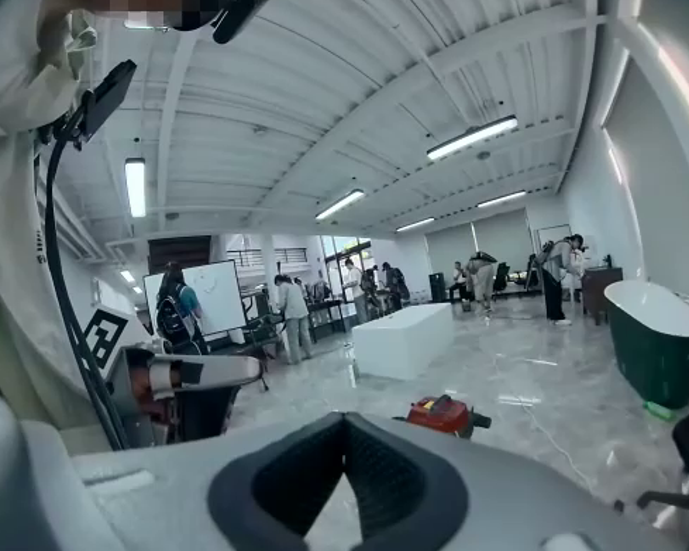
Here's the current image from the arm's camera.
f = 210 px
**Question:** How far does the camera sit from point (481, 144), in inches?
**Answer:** about 108.5 inches

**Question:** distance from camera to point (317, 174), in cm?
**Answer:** about 326.5 centimetres

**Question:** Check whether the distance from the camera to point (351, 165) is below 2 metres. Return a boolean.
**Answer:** false

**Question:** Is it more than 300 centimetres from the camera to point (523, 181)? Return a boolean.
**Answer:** true

